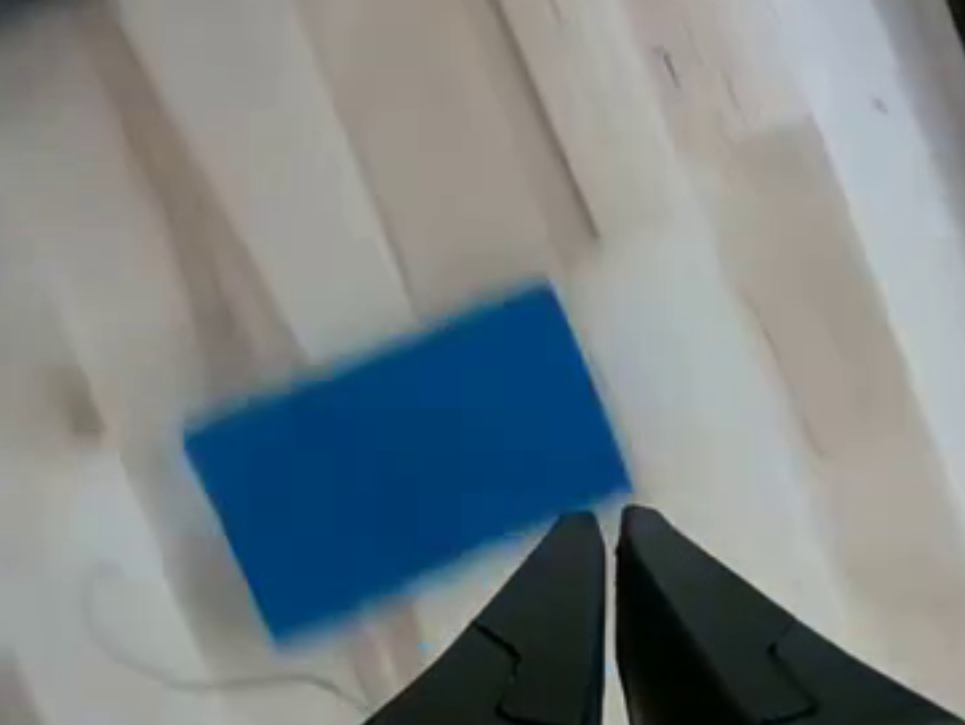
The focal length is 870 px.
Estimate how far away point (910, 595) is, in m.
0.262
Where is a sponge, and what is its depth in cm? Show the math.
Pixel: (403, 459)
Opposite edges: (228, 538), (593, 382)
Size in pixels = √((593 − 228)² + (538 − 382)²) = 397 px
Physical size ≈ 11.0 cm
Depth = focal length × physical size / size in pixels = 870 × 11.0 / 397 = 24.1 cm
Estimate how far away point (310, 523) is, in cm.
23.9
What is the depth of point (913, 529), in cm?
26.2
